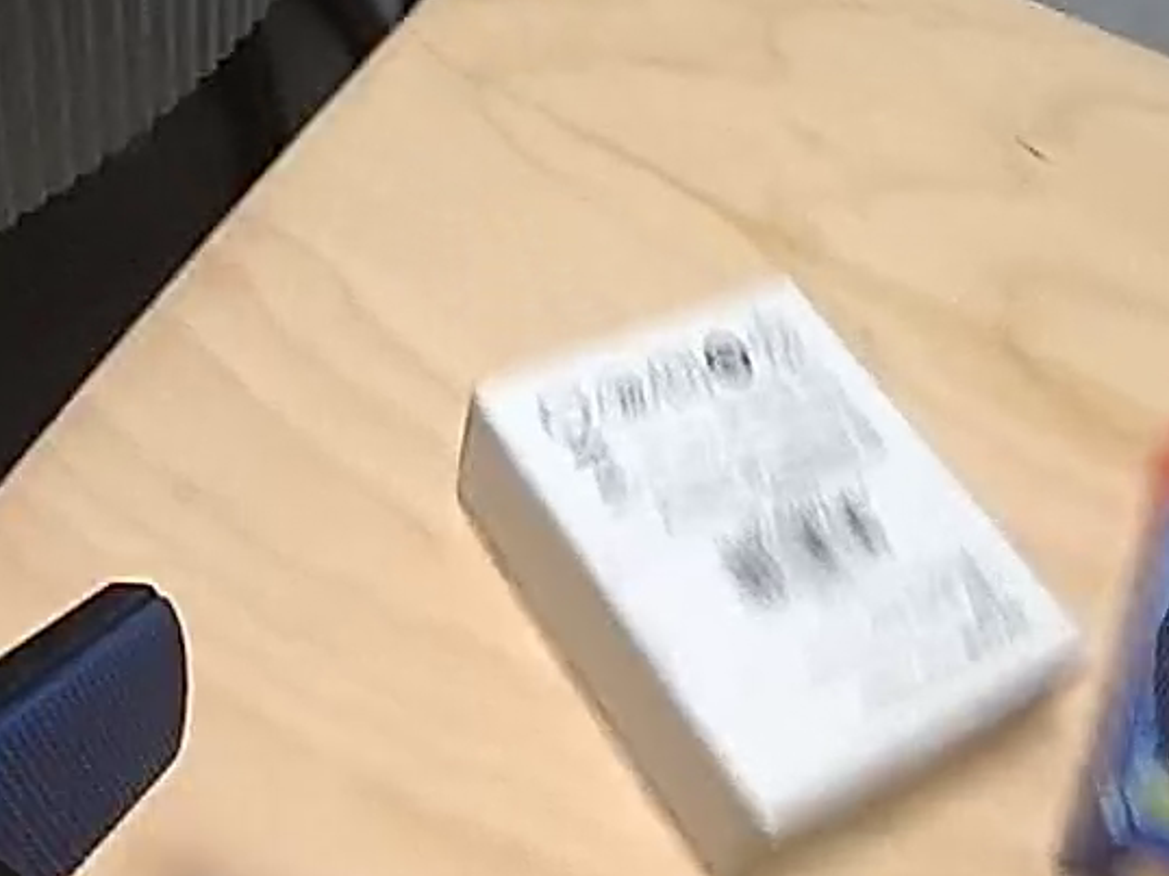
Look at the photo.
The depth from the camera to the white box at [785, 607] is eight inches.
